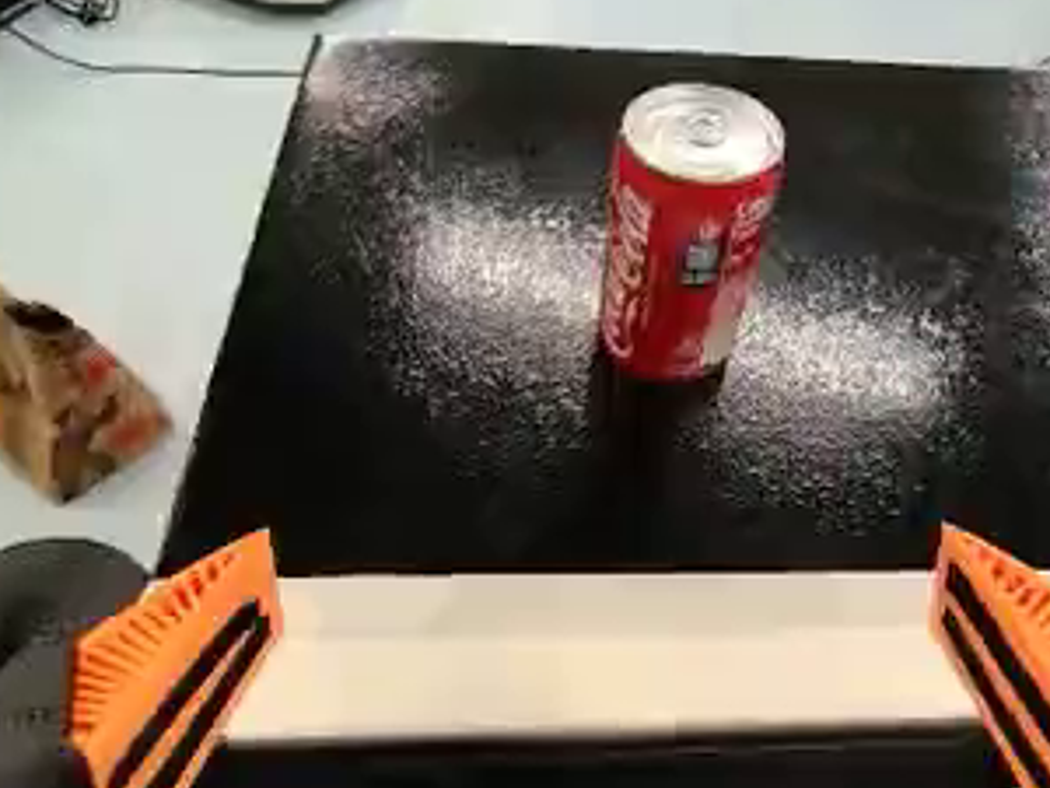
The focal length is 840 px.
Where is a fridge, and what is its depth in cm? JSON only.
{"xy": [463, 422], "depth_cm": 32.6}
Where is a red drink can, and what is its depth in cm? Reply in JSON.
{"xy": [694, 232], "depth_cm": 27.8}
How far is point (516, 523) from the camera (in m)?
0.300
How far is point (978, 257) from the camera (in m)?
0.411
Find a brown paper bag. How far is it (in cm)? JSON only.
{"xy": [68, 401], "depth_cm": 103.4}
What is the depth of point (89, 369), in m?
1.014
